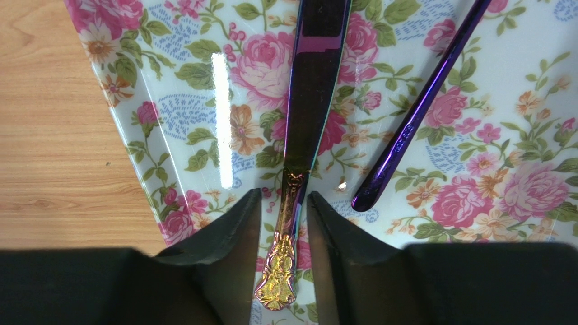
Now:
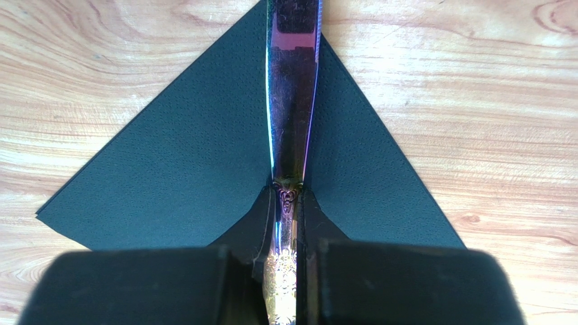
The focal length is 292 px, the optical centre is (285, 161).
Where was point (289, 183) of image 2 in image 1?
moved
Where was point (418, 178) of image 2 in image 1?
out of view
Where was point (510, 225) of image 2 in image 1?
out of view
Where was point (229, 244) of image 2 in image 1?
on the gripper
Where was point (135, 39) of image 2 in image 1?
out of view
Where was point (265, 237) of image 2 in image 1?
on the gripper
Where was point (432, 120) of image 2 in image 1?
out of view
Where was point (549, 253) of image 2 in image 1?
out of view
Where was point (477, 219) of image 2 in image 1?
out of view
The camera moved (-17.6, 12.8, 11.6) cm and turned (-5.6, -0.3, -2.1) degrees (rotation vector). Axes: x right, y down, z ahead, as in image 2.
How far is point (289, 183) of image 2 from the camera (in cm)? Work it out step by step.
Match in image 1: it moved, so can't triangulate
Estimated depth: about 13.5 cm
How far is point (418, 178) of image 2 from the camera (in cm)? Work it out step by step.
Match in image 1: out of view, so can't triangulate
Estimated depth: about 14.1 cm
